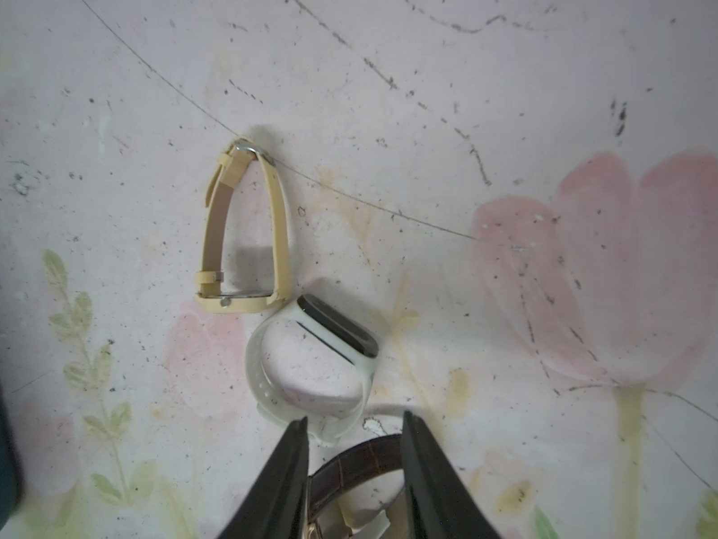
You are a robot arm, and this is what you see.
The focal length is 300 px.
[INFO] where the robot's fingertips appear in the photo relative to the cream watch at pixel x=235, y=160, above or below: below
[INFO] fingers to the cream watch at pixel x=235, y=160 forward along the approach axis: 0.088 m
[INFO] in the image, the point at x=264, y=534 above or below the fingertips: below
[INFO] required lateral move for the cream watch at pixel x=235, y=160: left
